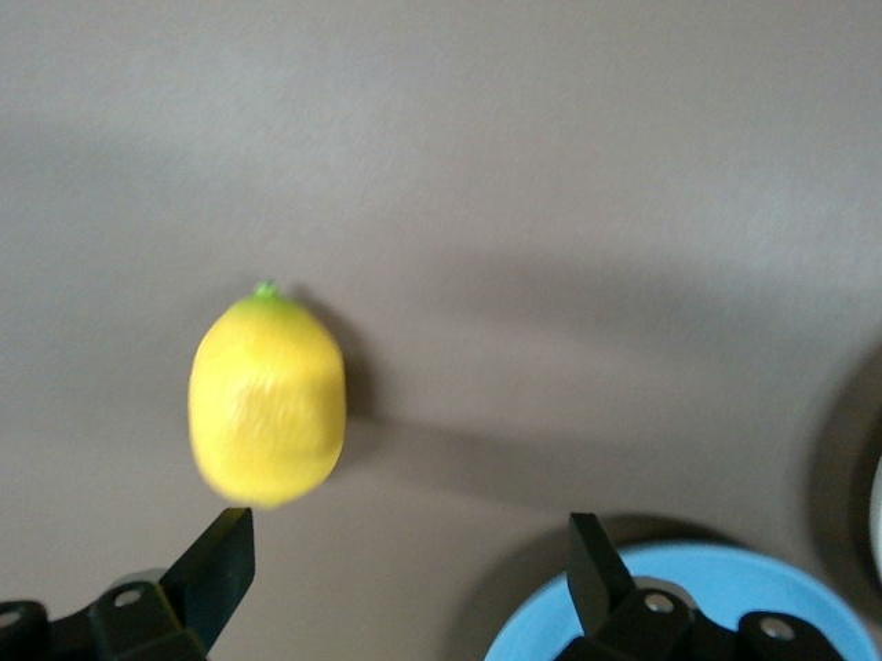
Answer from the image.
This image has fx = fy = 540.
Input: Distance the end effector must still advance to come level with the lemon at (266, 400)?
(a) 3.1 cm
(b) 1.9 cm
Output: a
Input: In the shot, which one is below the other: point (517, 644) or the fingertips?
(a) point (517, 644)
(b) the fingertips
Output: a
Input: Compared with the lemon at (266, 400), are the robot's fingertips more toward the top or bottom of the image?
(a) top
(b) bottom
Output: b
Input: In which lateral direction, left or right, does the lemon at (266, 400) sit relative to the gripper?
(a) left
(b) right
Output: a
